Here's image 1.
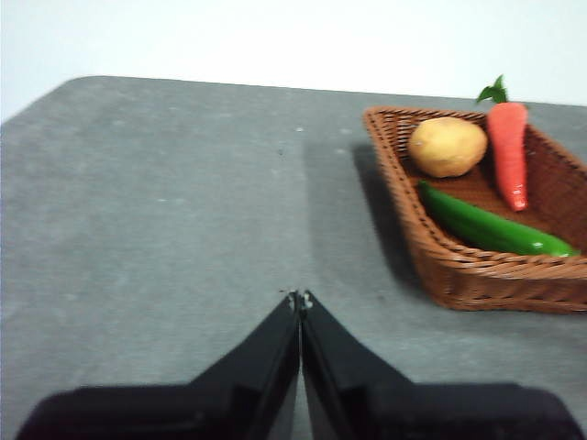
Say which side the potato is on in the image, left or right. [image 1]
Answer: right
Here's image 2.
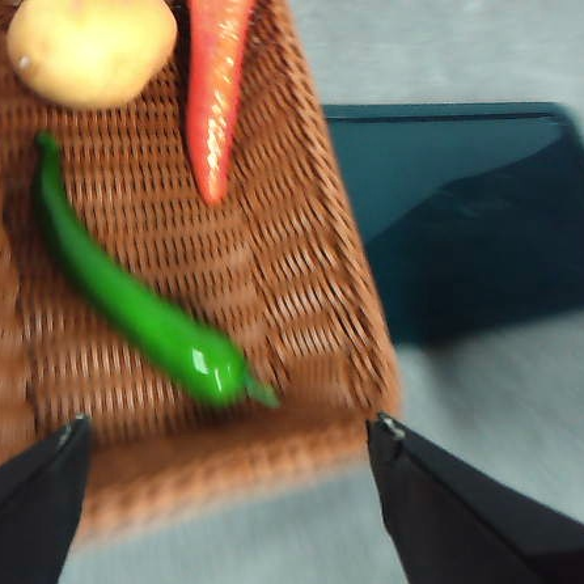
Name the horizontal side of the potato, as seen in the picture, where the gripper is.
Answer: right
